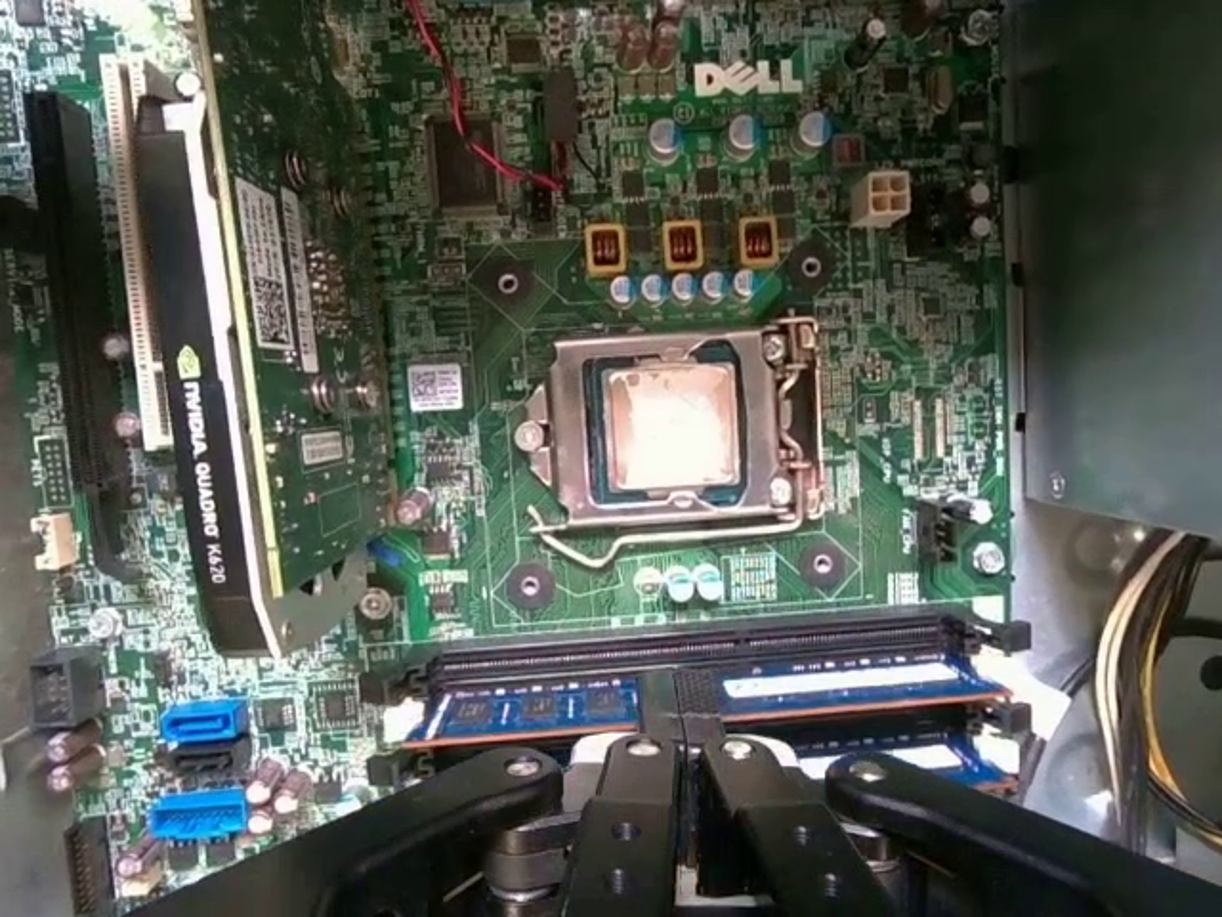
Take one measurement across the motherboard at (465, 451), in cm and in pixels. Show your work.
Actual span ≈ 24.5 cm
Edges: (29, 456), (1007, 447)
Apparent span = √((1007 − 29)² + (456 − 447)²) = 978 px
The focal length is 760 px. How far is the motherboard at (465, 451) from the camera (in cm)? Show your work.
Depth = focal length × actual span / apparent span = 760 × 24.5 / 978 = 19.0 cm
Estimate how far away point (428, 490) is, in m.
0.188
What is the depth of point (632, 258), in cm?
18.5
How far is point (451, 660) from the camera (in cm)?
18.5
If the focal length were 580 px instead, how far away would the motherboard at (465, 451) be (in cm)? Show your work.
Depth = focal length × actual span / apparent span = 580 × 24.5 / 978 = 14.5 cm
